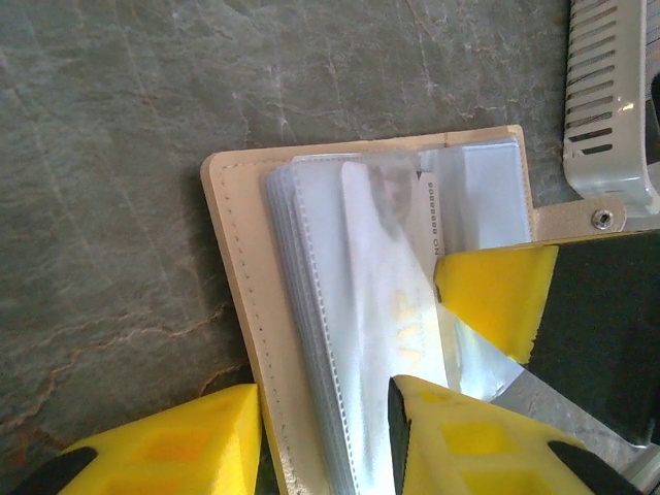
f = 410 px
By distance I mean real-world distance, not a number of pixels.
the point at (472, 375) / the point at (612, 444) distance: 20.6 centimetres
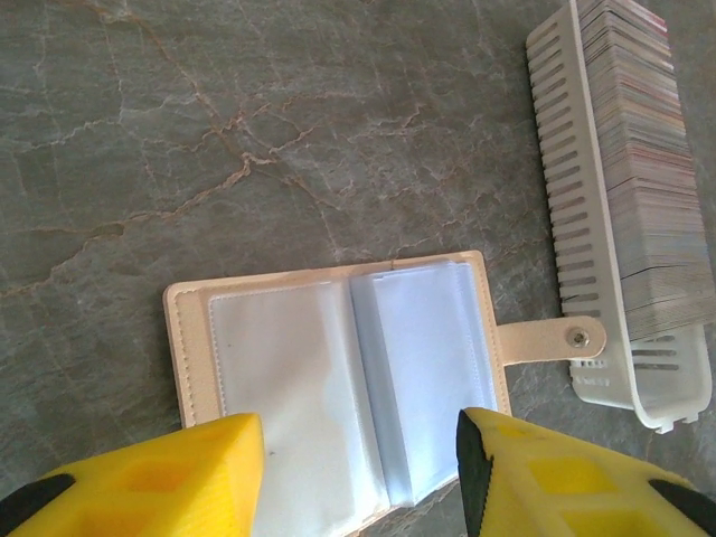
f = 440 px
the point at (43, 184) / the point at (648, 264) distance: 27.0 centimetres
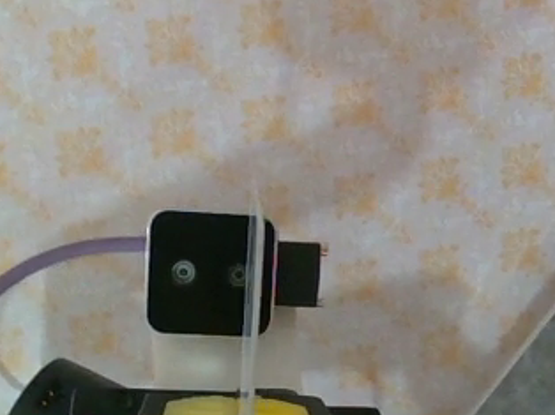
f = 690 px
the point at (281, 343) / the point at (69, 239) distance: 52.1 centimetres
